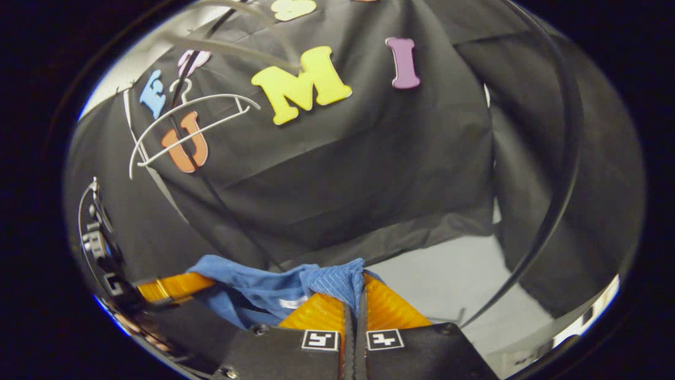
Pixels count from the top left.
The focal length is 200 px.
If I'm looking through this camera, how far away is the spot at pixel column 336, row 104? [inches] 25.0 in
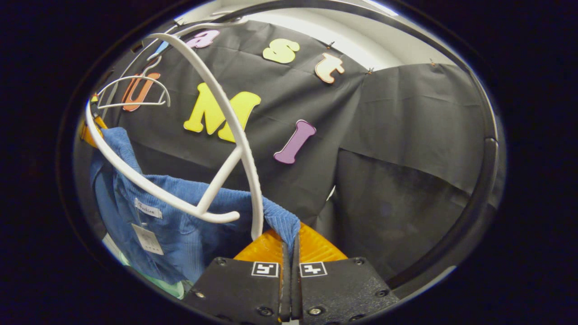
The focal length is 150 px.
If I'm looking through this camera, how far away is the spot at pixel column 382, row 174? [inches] 21.9 in
